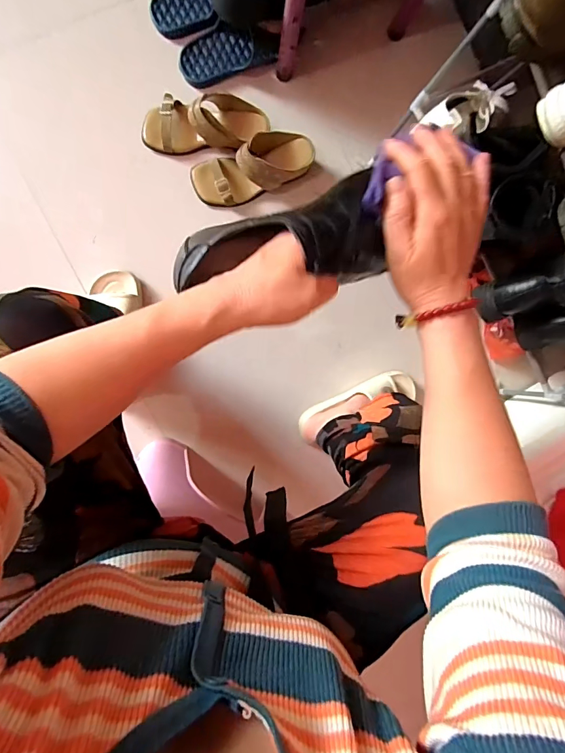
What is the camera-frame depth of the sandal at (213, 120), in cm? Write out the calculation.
Edge pixels: (142, 125), (270, 123)
Physical size across the line of sight ≈ 24.1 cm
Apparent size = √((270 − 142)² + (125 − 123)²) = 128 px
Focal length ≈ 390 px
Distance from the camera = focal length × physical size / apparent size = 390 × 24.1 / 128 = 73.4 cm
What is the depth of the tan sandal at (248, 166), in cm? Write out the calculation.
Edge pixels: (198, 198), (311, 141)
Physical size across the line of sight ≈ 24.4 cm
Apparent size = √((311 − 198)² + (198 − 141)²) = 127 px
Distance from the camera = focal length × physical size / apparent size = 390 × 24.4 / 127 = 74.9 cm
